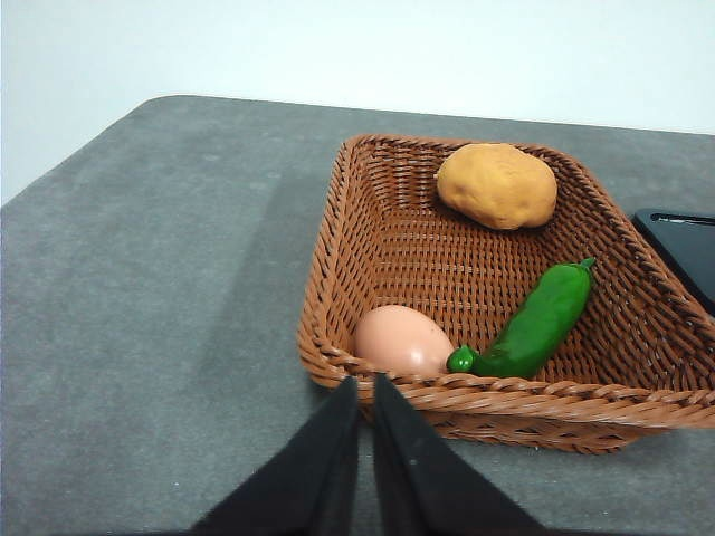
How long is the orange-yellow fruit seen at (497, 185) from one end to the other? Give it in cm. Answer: 9.3 cm
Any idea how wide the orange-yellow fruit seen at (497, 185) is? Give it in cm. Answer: 6.4 cm
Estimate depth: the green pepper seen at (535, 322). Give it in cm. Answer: 28.1 cm
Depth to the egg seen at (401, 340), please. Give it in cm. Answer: 25.1 cm
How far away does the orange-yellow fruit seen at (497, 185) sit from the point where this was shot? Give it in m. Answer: 0.374 m
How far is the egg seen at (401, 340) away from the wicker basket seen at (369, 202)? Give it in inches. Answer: 7.1 in
